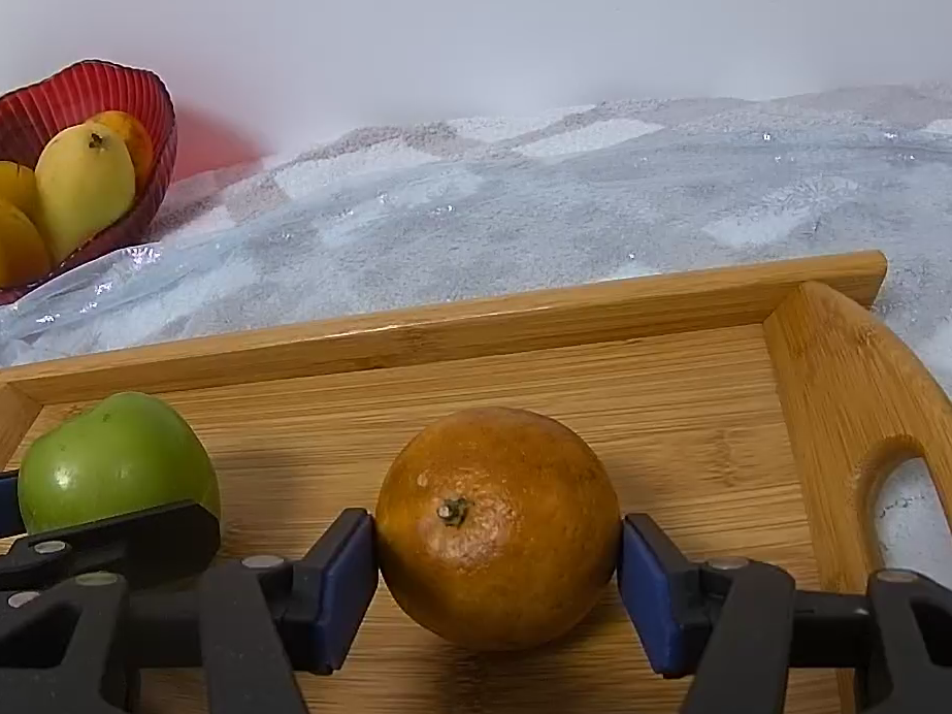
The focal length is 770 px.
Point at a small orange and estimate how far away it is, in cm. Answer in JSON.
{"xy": [497, 513], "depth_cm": 13.1}
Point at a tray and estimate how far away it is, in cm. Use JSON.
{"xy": [750, 406], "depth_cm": 21.4}
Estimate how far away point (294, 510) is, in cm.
22.4
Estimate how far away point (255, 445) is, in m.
0.252
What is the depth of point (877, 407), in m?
0.174
